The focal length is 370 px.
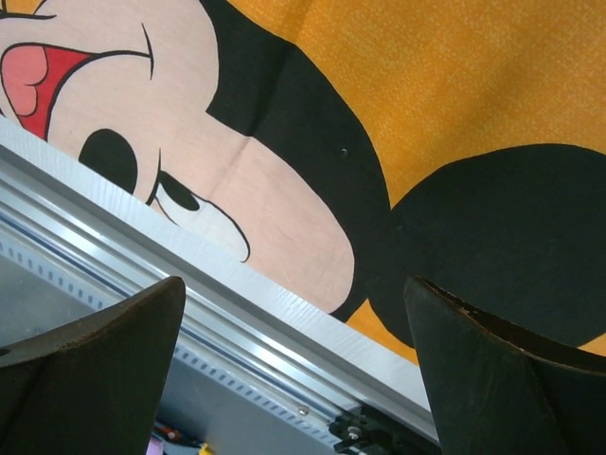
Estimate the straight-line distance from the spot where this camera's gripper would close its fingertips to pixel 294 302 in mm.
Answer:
129

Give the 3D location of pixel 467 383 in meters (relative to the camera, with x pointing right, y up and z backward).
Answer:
(0.042, -0.039, -0.095)

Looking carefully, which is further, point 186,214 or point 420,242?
point 186,214

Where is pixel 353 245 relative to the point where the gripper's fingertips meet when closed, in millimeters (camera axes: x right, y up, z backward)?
(33, 12, -67)

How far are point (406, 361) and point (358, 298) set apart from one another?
76mm

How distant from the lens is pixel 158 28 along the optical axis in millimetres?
170

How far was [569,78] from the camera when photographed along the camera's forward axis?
5.21 inches

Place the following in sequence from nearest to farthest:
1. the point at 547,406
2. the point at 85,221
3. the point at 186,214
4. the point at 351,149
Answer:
the point at 547,406, the point at 351,149, the point at 186,214, the point at 85,221

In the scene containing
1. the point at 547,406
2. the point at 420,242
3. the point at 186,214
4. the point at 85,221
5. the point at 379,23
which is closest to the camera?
the point at 547,406

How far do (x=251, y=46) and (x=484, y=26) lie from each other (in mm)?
92

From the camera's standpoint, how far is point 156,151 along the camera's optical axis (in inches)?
8.59

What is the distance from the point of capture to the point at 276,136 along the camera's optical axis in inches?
7.31

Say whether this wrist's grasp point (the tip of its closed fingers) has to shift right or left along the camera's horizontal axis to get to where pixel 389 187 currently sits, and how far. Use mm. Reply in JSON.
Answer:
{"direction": "right", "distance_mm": 47}

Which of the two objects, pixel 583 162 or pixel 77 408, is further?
pixel 583 162

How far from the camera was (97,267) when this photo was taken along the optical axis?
33.3 centimetres

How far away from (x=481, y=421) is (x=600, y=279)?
140mm

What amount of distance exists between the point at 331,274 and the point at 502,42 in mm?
152

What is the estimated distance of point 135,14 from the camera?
169mm

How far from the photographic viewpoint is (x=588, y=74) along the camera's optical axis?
130 millimetres

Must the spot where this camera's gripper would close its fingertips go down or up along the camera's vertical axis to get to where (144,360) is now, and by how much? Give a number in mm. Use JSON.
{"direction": "down", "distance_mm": 19}

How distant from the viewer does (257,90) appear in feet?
0.567

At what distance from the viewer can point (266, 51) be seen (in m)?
0.160

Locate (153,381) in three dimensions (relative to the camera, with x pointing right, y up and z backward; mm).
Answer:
(-47, -48, -117)

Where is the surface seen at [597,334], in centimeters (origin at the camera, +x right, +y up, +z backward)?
(16.1, -5.7, -20.1)

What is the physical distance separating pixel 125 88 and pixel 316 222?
126 mm

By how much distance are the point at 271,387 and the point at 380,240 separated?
23.4 centimetres

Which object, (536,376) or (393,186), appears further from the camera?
(393,186)
